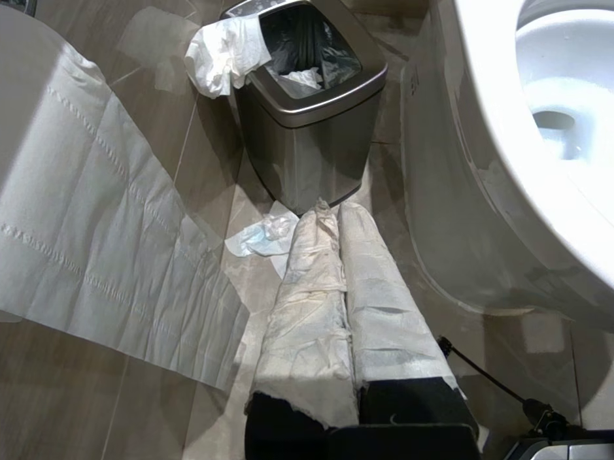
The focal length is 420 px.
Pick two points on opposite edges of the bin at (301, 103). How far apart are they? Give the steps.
True span ≈ 22.6 cm
Edges: (232, 110), (380, 97)
Span in the image = √((380 − 232)² + (110 − 97)²) = 149 px
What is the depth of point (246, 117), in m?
0.65
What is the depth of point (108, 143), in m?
0.19
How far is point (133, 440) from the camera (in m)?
0.49
